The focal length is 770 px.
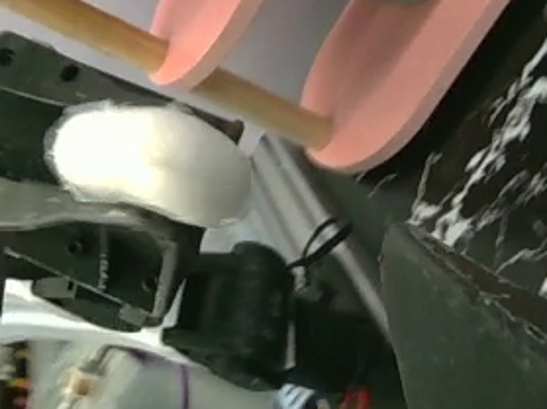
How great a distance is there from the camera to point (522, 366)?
87mm

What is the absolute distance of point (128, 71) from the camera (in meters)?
0.752

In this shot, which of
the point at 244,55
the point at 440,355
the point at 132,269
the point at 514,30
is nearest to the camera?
the point at 440,355

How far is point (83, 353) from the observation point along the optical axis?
3.382ft

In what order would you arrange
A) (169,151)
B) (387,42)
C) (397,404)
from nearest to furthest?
(169,151), (397,404), (387,42)

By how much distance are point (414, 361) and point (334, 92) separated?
575 mm

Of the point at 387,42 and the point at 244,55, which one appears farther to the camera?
the point at 244,55

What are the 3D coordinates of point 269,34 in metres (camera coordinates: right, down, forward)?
(-0.005, -0.172, 0.768)

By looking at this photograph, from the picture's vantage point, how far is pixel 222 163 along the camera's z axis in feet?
0.608

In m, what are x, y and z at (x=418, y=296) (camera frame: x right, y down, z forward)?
(0.022, 0.014, 0.125)

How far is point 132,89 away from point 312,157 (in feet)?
1.450

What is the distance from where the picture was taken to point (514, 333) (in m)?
0.093

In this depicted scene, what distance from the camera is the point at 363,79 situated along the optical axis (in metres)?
0.659

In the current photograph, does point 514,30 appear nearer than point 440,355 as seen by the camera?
No

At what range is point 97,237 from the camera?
25.9cm

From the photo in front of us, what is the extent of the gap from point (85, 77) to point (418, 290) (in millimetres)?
170

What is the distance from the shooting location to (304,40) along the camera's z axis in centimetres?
78.1

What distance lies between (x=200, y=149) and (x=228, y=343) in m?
0.326

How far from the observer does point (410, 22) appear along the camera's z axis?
0.632m

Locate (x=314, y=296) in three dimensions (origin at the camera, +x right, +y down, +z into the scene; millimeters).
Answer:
(32, 75, 649)

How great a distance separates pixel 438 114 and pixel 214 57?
19.2cm
